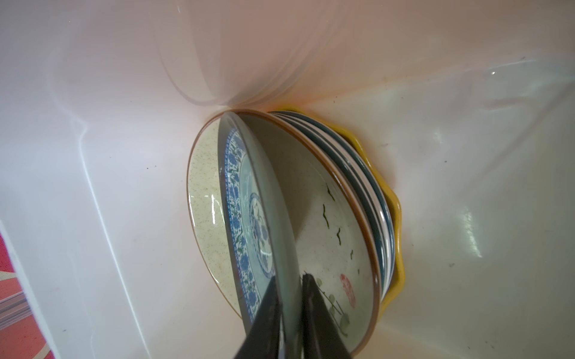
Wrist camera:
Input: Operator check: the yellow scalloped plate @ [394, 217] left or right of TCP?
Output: I'm going with right.
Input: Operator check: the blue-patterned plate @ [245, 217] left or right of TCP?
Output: I'm going with left.
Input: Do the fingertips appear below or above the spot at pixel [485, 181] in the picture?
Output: The fingertips appear below the spot at pixel [485, 181] in the picture.
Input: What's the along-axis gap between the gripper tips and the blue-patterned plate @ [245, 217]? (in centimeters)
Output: Approx. 6.9 cm.
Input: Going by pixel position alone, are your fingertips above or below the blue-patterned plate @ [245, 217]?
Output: In the photo, the fingertips are below the blue-patterned plate @ [245, 217].
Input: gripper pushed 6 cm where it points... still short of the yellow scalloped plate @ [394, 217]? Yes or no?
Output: No
